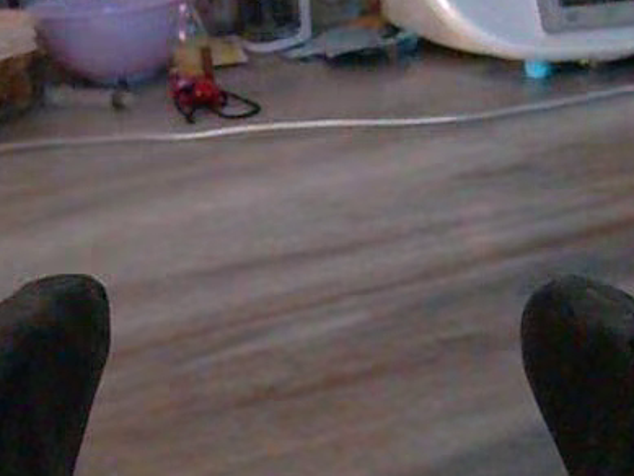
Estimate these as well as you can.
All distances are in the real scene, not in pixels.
the spot at pixel (343, 165) → the spot at pixel (506, 276) length ... 0.130 metres
the spot at pixel (427, 4) camera depth ... 0.465 metres
est. distance the spot at pixel (545, 160) to the spot at pixel (225, 331) ... 0.204 metres
dist the spot at pixel (20, 220) to the spot at pixel (427, 4) ... 0.302 metres
the spot at pixel (228, 0) or the spot at pixel (225, 331) in front ... The spot at pixel (225, 331)
